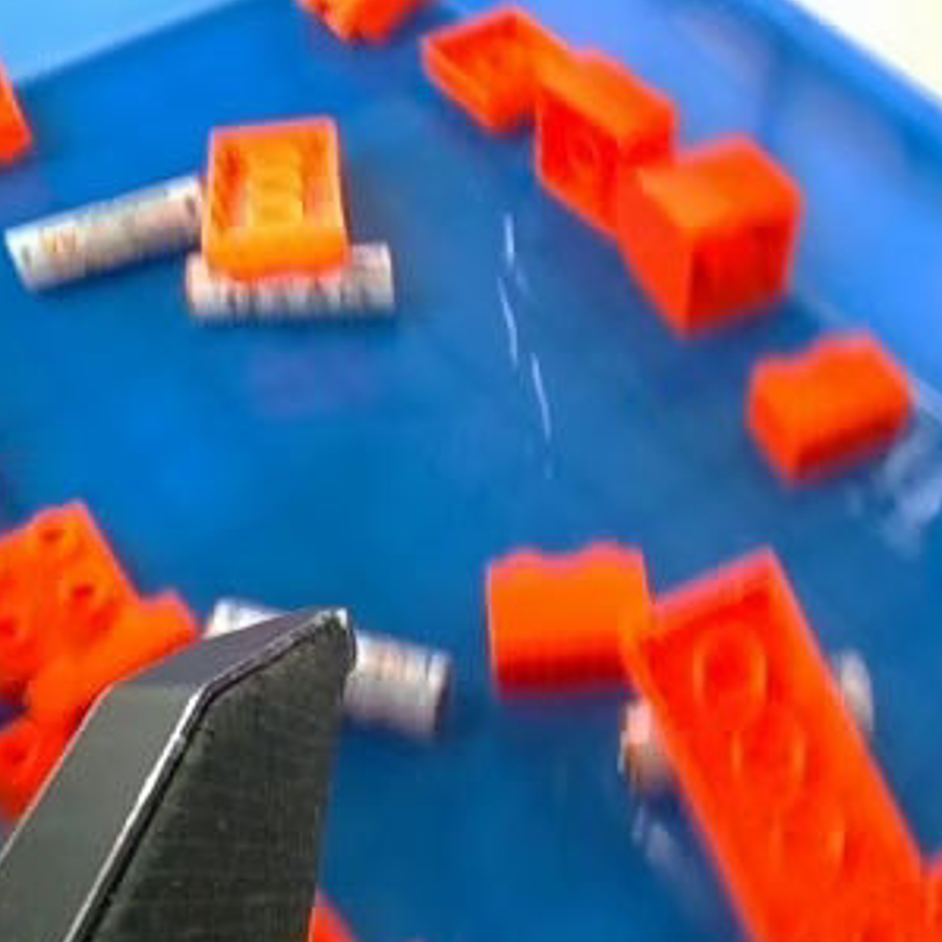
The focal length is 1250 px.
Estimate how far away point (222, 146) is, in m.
0.288
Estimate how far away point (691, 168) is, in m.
0.268
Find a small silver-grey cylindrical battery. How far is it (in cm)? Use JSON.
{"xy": [124, 231], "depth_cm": 28.1}
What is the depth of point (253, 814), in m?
0.079
